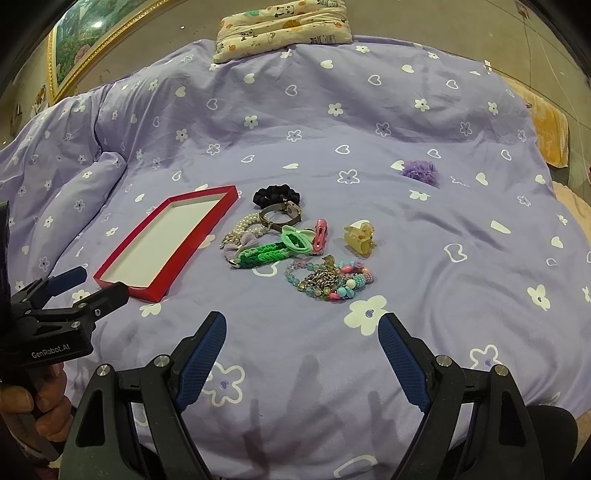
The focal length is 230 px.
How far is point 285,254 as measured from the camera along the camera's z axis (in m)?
0.284

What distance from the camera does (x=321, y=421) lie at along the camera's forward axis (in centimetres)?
13.6

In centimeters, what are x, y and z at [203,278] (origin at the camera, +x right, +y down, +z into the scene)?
(-12.8, 3.3, 28.1)

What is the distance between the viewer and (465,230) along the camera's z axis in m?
0.271

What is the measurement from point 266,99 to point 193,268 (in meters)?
0.544

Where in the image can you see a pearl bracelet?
(245,223)

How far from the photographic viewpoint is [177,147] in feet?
1.977

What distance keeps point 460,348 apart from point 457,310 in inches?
1.65

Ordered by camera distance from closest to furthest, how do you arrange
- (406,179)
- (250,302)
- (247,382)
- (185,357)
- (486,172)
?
(185,357) → (247,382) → (250,302) → (406,179) → (486,172)

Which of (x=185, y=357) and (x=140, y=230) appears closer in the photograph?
(x=185, y=357)

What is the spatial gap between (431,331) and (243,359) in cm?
17.3

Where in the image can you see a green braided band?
(264, 254)

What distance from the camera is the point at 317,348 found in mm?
181

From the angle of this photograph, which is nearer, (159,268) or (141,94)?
(159,268)

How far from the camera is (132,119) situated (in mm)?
563

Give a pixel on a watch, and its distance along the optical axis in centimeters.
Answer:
(284, 214), 37.3 centimeters

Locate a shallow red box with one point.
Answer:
(155, 293)

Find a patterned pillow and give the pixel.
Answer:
(284,27)

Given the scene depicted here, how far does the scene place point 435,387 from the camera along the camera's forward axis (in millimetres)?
60

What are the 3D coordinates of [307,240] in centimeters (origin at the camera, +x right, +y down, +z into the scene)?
(0.9, -1.6, 29.2)

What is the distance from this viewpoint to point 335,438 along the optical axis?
12.5cm

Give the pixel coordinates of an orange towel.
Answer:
(550,133)

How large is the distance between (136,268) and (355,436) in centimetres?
41.6
